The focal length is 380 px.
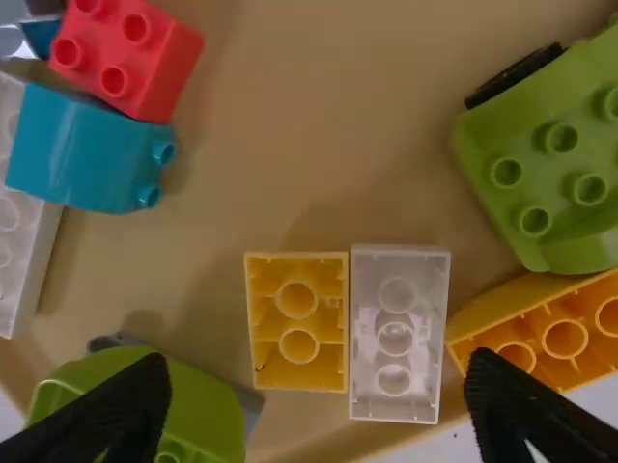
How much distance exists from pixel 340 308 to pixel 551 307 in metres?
0.065

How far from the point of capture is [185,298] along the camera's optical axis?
0.151 m

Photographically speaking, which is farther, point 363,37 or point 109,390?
point 363,37

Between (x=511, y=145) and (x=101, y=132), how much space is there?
0.118 meters

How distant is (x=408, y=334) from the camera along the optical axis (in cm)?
13.0

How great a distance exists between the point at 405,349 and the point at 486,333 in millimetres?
28

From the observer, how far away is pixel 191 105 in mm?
133

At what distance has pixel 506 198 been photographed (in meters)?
0.107

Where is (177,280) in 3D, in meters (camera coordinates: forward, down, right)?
(0.149, 0.018, -0.056)

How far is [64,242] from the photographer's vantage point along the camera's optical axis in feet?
0.498

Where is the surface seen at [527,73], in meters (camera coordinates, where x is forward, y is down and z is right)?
(0.100, -0.043, 0.056)

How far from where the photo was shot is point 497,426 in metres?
0.082

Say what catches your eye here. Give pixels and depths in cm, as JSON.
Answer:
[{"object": "tray", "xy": [328, 116], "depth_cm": 12.9}, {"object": "yellow block", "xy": [271, 333], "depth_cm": 12.7}]

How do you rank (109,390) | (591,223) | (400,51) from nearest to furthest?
(109,390) < (591,223) < (400,51)

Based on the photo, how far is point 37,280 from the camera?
5.84 inches

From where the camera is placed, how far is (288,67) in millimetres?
127

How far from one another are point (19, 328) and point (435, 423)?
167mm

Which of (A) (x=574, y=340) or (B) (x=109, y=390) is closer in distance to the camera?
(B) (x=109, y=390)
